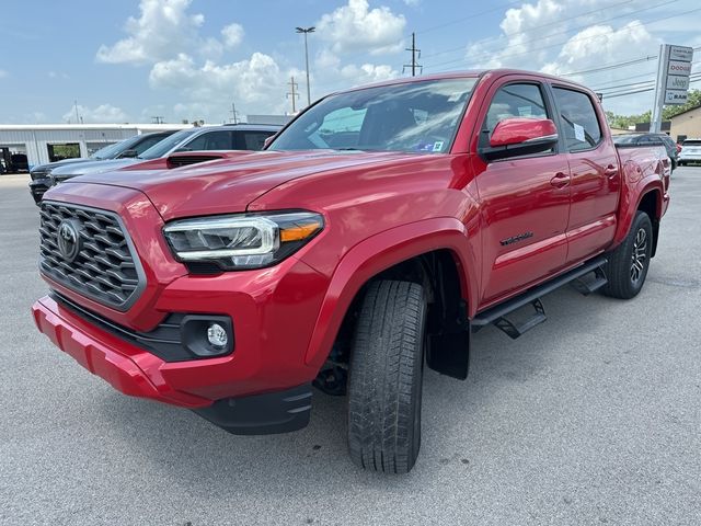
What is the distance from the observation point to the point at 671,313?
4309mm

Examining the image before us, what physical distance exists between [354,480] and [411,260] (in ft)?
3.27

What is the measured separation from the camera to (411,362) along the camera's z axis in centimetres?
209

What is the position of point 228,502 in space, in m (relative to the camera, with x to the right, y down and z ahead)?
(-0.50, 0.98, 2.11)

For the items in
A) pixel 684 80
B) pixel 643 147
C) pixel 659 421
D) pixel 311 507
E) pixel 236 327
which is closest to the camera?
pixel 236 327

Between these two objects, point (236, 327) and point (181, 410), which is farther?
point (181, 410)

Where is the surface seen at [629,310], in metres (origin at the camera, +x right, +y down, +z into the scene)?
(2.39, 0.41, 4.43)

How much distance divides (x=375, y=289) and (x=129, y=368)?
978 millimetres

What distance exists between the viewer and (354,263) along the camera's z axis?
6.20 feet

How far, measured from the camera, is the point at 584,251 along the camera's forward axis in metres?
3.82

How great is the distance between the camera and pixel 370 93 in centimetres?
346

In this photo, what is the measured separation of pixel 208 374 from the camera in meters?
1.78

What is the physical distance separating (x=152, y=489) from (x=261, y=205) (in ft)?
4.36

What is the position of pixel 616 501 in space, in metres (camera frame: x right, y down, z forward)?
(1.05, 0.94, 2.05)

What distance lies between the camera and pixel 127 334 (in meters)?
1.99

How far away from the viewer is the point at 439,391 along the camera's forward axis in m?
3.05

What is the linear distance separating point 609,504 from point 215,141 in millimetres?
7455

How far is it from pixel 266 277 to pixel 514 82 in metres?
2.27

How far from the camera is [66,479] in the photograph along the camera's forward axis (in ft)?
7.38

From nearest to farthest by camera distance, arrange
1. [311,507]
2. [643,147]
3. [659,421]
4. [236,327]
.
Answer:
1. [236,327]
2. [311,507]
3. [659,421]
4. [643,147]

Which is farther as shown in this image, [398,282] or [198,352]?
[398,282]

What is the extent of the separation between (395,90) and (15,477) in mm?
2869

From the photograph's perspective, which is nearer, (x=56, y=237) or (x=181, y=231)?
(x=181, y=231)
